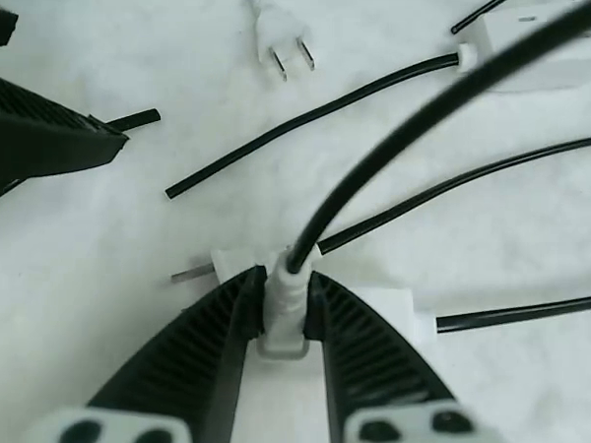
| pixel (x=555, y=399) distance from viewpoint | 14.0 centimeters. |
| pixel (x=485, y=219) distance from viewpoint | 15.9 centimeters. |
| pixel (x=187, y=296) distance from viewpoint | 15.2 centimeters. |
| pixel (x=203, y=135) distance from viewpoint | 17.2 centimeters. |
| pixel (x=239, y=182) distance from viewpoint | 16.5 centimeters. |
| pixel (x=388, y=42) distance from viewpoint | 18.4 centimeters. |
